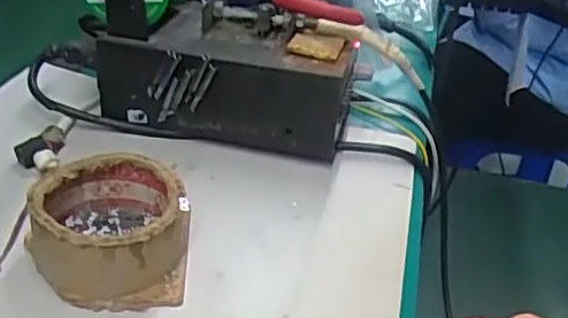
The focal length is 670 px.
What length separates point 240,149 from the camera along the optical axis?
0.49 meters

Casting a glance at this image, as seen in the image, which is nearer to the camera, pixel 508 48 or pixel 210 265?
pixel 210 265

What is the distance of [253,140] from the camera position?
485 mm

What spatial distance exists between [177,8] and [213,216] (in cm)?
19.2

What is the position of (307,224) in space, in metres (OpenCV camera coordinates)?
(0.015, 0.042, 0.433)

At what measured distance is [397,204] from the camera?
1.495 feet

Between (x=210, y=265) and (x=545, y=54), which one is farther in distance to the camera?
(x=545, y=54)

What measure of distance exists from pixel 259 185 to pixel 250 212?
0.03 metres

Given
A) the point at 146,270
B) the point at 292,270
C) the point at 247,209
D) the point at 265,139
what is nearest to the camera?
the point at 146,270

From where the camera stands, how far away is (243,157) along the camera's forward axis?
1.587ft

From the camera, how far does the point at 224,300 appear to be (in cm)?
37.0

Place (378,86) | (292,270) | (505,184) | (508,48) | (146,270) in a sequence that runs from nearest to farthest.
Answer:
(146,270) < (292,270) < (378,86) < (505,184) < (508,48)

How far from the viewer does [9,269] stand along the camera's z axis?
372 millimetres

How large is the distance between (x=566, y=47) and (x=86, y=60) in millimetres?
809

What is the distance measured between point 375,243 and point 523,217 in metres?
0.59

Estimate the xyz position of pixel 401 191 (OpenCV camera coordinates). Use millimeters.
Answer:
(82, 22, 468)

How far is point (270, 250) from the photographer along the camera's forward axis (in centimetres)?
40.8

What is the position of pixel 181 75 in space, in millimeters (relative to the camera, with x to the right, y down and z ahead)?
(-70, -57, 458)

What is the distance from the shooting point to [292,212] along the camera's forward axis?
44.0cm

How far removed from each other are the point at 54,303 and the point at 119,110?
0.18 m

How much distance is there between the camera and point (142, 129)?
1.615 ft

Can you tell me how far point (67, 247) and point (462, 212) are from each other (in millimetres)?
670

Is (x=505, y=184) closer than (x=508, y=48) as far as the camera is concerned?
Yes
